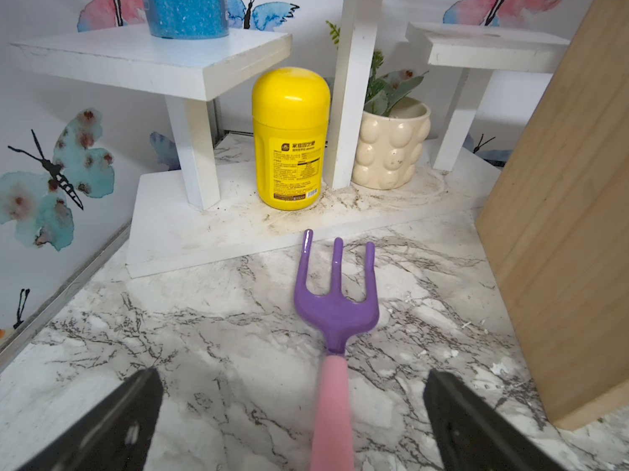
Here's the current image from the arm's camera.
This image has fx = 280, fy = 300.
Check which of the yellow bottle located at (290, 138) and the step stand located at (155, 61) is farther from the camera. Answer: The yellow bottle is further away.
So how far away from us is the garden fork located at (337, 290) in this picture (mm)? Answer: 243 mm or so.
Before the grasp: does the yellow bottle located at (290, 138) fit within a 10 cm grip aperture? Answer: Yes.
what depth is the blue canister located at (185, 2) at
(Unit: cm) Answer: It's about 20.5 cm away.
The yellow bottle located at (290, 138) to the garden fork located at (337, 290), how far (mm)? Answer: Approximately 131 mm.
